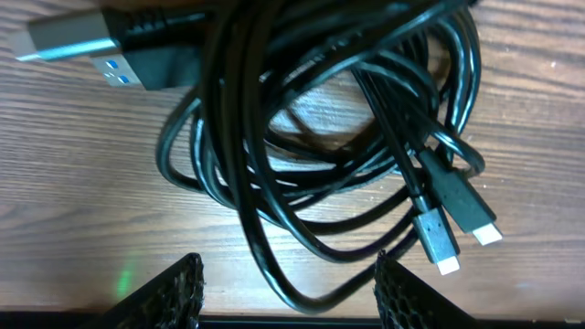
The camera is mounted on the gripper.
Tell me whether the plug at (463, 204) is left or right of the end effector.
A: right
B: left
A
From the fingertips, how far forward (along the gripper axis) is the plug at (463, 204)? Use cm.
1.8cm
In the wrist camera's image, what's the vertical gap between the plug at (463, 204) and the gripper's pointing direction? Use cm.
1.3cm up
